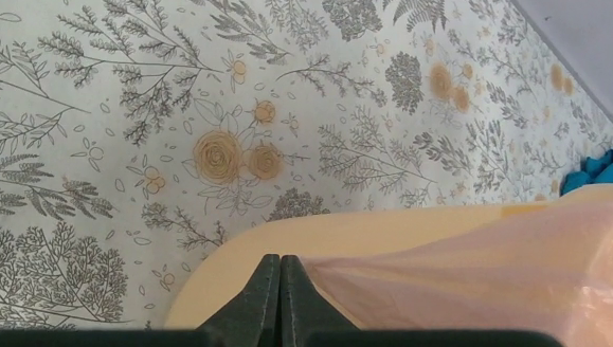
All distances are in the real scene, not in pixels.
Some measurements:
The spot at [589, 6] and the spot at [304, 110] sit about 0.48 m from each other.
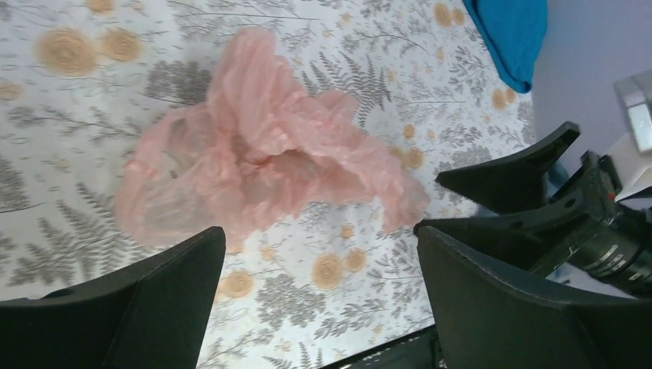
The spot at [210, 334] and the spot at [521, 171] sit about 0.33 m from each other.
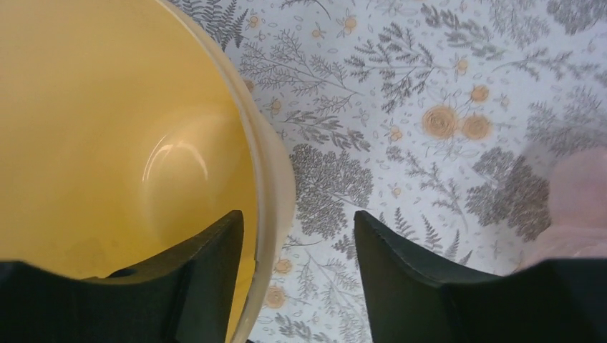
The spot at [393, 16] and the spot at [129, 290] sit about 0.39 m from each other.
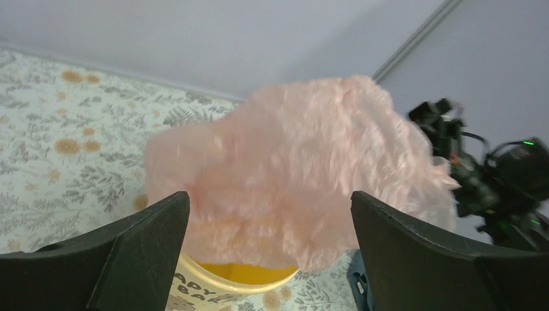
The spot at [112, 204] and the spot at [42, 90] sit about 0.30 m from each other.
